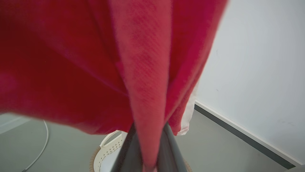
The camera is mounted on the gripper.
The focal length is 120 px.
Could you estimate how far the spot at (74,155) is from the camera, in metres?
0.535 m.
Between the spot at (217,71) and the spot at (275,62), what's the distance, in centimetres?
They're about 21.4 cm apart.
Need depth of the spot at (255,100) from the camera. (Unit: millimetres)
It's 505 mm away.
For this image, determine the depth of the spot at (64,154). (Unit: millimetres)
About 540 mm.
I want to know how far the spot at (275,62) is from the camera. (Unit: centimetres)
Estimated at 40.1 cm.
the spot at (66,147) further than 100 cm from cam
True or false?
false
